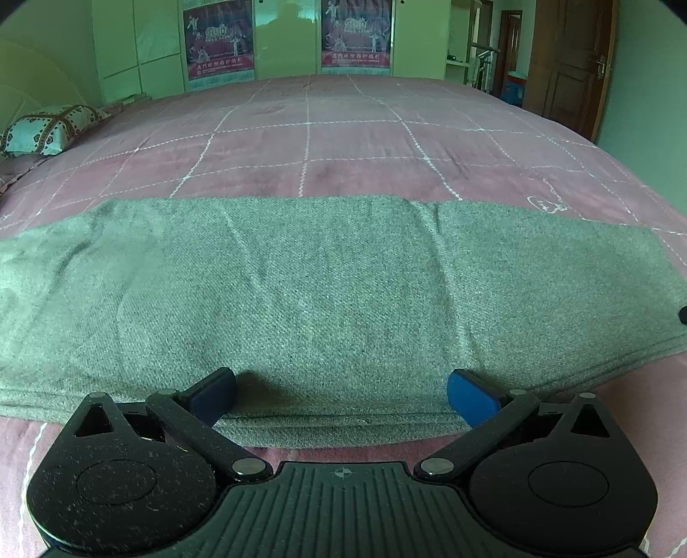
Input: From the camera, how far is the pink quilted bed seen at (309, 142), in meters? Return JSON.
Output: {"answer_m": 0.396}
Input: Between the brown door seen at (571, 64) and the spot at (466, 198), what's closest to the camera? Return JSON.
Output: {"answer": "spot at (466, 198)"}
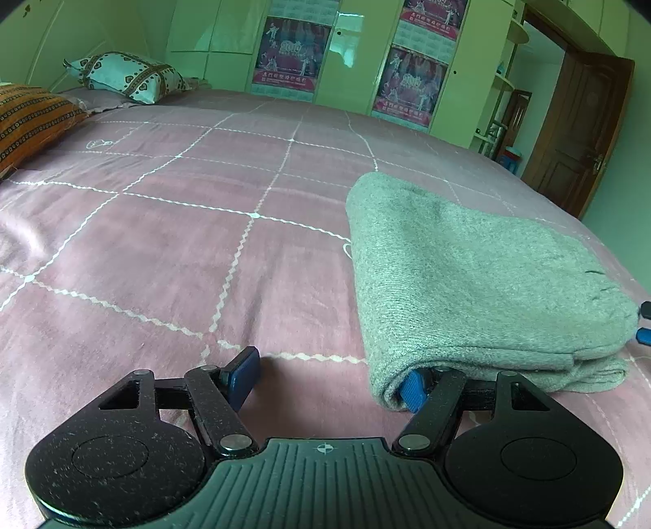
Input: From the camera, how far is the green wardrobe seen at (366, 61), in meters? Return JSON.
Output: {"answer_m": 1.492}
Input: Between the pink bedspread seen at (162, 243) and the spot at (344, 17), what's closest to the camera? Return JSON.
Output: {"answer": "pink bedspread seen at (162, 243)"}
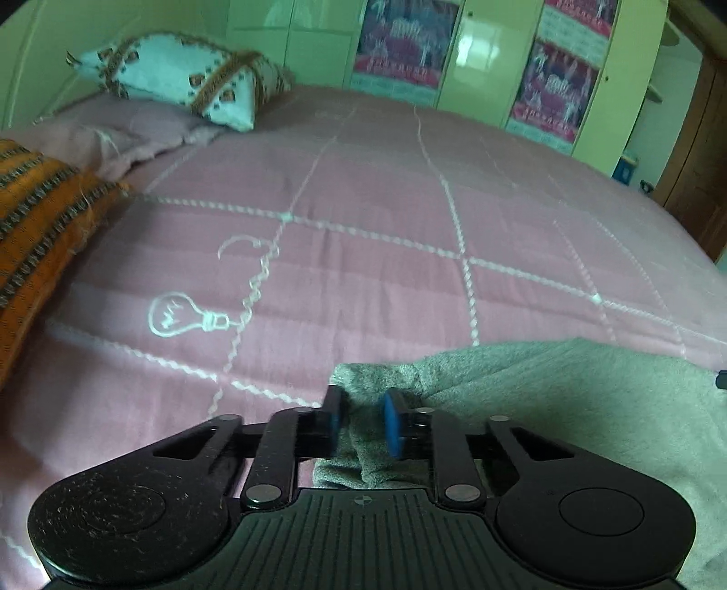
Input: From the camera, how far is the white patterned pillow seen at (182, 82), in meters? Return JSON.
Output: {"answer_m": 0.371}
Input: Between the spot at (303, 234) and the spot at (434, 51), what's closest to the camera? Return JSON.
Output: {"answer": "spot at (303, 234)"}
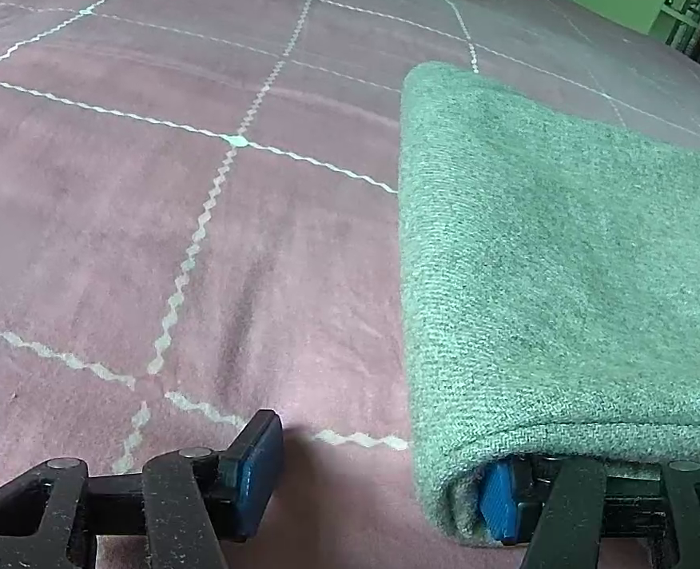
Input: From the camera, how far is the pink bedspread seen at (55, 181), in meters? Return JSON.
Output: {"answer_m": 0.210}
Input: Between the spot at (63, 73) and the spot at (567, 304), what's closest to the camera? Return JSON.
Output: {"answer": "spot at (567, 304)"}
